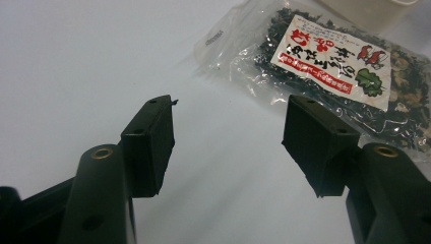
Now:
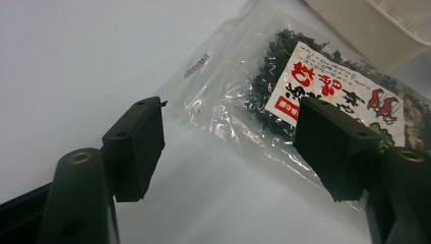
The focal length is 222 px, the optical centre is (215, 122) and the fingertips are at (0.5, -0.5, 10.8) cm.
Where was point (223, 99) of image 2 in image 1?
[237, 57]
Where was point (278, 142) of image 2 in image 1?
[283, 86]
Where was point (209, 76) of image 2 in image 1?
[224, 45]
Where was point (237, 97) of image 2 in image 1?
[248, 54]
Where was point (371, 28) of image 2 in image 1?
out of view
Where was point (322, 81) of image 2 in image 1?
[317, 42]
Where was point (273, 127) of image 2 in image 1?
[278, 75]
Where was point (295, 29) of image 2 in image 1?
[292, 7]
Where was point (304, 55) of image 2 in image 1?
[300, 24]
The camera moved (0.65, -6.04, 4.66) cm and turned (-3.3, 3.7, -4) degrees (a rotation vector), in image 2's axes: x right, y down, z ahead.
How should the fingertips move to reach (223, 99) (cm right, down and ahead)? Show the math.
Same point in image 1: (237, 57)
Lens distortion: small
Corrected for the turn = (237, 57) rotated by (3.3, -3.7, 4) degrees = (228, 44)
Disparity in y = 44 - 99 = -55 px
Pixels from centre = 44 - 122 = -78 px
Depth = (focal length * move down - pixels from centre * move ahead) / disparity = (222 * (-6.04) - (-78) * 4.66) / (-55) = (-1340.88 - (-363.48)) / (-55) = -977.4 / (-55) = 17.8 cm
Right of the camera = (x - centre x) * depth / focal length = (223 - 215) * 17.8 / 222 = 0.6 cm
Down from the camera = (y - centre y) * depth / focal length = (99 - 122) * 17.8 / 222 = -1.8 cm
From the fingertips = (right, down, depth) - fingertips = (0.6, -1.8, 17.8) - (0.5, -0.5, 10.8) = (0.1, -1.3, 7.0) cm
Between the fingers? no
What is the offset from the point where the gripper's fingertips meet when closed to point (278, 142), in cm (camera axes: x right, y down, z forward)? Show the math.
Same point in image 1: (283, 86)
Lens distortion: small
Corrected for the turn = (283, 86) rotated by (3.3, -3.7, 4) degrees = (271, 78)
Disparity in y = 78 - 142 = -64 px
Pixels from centre = 78 - 122 = -44 px
Depth = (focal length * move down - pixels from centre * move ahead) / disparity = (222 * (-6.04) - (-44) * 4.66) / (-64) = (-1340.88 - (-205.04)) / (-64) = -1135.84 / (-64) = 17.7 cm
Right of the camera = (x - centre x) * depth / focal length = (278 - 215) * 17.7 / 222 = 5.0 cm
Down from the camera = (y - centre y) * depth / focal length = (142 - 122) * 17.7 / 222 = 1.6 cm
From the fingertips = (right, down, depth) - fingertips = (5.0, 1.6, 17.7) - (0.5, -0.5, 10.8) = (4.5, 2.1, 6.9) cm
Between the fingers? no
